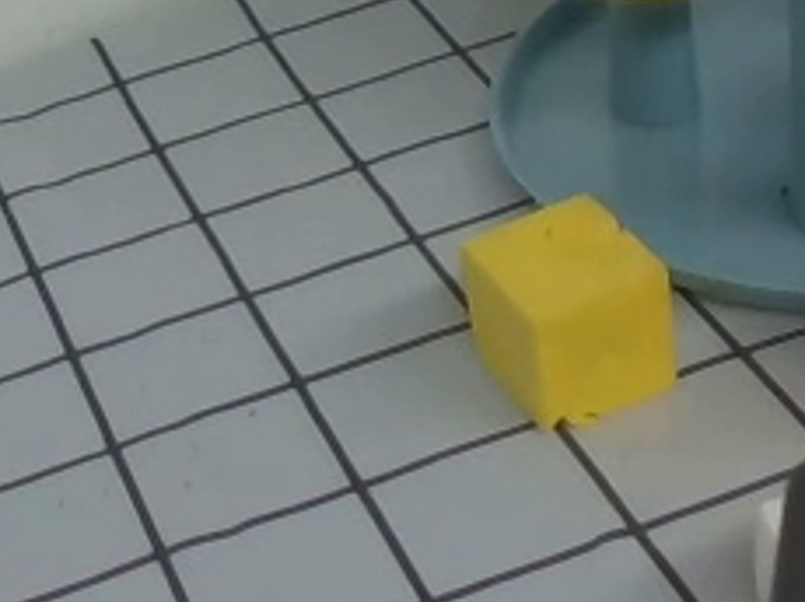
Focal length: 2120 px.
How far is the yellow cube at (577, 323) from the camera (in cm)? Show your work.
True size: about 4.7 cm
Edges: (540, 213), (607, 412)
Size in the image = sqrt((607 - 540)^2 + (412 - 213)^2) = 210 px
Depth = focal length * true size / size in the image = 2120 * 4.7 / 210 = 47.4 cm
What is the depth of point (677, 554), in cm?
44.8
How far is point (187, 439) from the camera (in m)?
0.507
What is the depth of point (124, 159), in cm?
61.8
